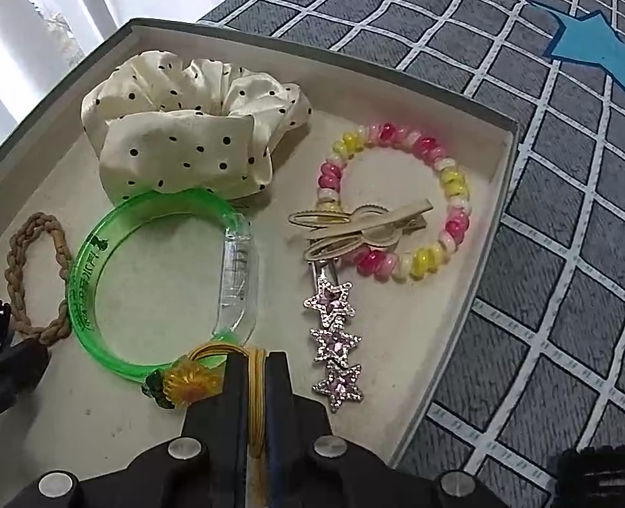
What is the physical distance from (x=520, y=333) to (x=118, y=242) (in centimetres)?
16.5

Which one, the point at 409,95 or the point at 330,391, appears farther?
the point at 409,95

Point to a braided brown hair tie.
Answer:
[26,267]

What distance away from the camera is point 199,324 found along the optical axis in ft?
0.478

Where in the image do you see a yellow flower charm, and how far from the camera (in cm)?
(189, 383), 11.8 cm

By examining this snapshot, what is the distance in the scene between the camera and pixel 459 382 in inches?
5.39

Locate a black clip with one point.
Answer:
(621, 477)

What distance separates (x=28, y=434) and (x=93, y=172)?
0.129 meters

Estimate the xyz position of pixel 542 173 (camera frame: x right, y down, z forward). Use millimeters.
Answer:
(111, -38, 174)

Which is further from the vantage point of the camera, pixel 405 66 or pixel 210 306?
pixel 405 66

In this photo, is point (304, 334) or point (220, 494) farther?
point (304, 334)

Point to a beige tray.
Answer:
[459,301]

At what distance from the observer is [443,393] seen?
13.6cm

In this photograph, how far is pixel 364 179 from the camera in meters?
0.170

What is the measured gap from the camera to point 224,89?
16.8 centimetres

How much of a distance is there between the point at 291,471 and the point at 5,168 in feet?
0.629

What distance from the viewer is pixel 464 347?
14.3 cm

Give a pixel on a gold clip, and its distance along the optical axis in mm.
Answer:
(364,227), 152 mm

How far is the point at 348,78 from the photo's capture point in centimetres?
17.0

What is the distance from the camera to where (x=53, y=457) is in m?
0.122

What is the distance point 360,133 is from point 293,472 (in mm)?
141

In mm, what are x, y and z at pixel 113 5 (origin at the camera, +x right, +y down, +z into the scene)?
(-335, -450, 583)

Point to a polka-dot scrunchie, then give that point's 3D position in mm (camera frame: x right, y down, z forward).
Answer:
[189,132], at (-39, -39, 126)
